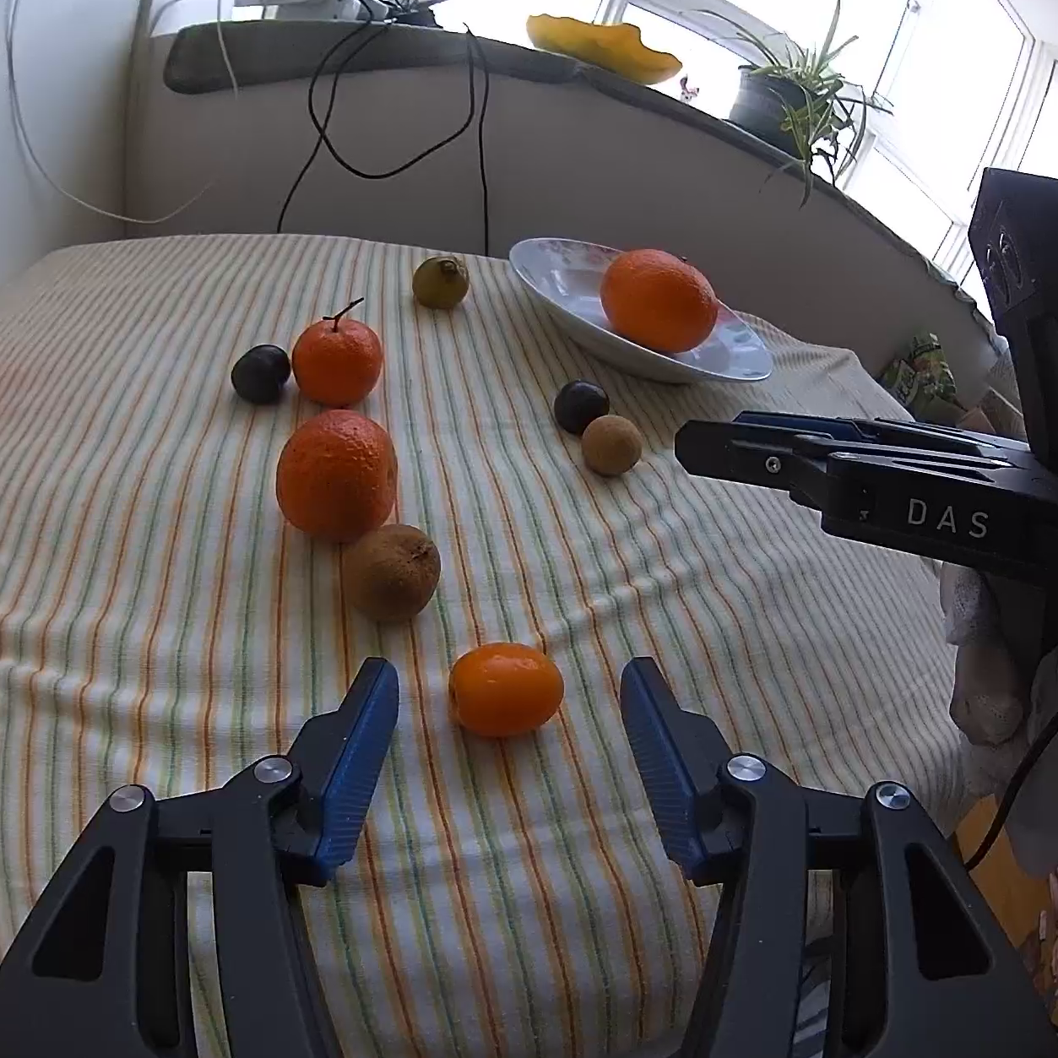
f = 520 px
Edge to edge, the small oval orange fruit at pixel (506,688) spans 2.8 cm.
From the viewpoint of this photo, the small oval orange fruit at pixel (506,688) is 11.6 cm away.
